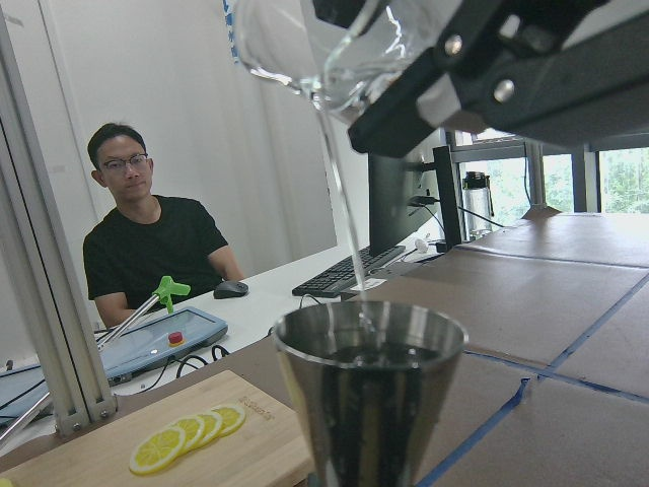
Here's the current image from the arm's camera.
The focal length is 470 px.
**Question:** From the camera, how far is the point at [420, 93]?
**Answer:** The range from the camera to the point at [420, 93] is 127 mm.

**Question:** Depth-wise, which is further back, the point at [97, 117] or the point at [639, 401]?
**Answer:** Comparing how far the point at [97, 117] and the point at [639, 401] are from the camera, the farther is the point at [97, 117].

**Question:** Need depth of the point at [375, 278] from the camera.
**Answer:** The distance from the camera to the point at [375, 278] is 1107 mm.

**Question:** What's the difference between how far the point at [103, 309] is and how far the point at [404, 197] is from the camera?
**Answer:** Along the optical axis, the point at [103, 309] is offset behind the point at [404, 197] by 425 mm.

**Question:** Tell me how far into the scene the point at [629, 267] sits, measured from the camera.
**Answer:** The point at [629, 267] appears at a camera distance of 811 mm.

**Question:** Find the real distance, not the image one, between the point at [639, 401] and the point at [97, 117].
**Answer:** Measured in 3D, the distance from the point at [639, 401] to the point at [97, 117] is 2514 mm.

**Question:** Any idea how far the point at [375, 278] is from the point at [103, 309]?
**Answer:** A straight line from the point at [375, 278] to the point at [103, 309] would be 959 mm long.

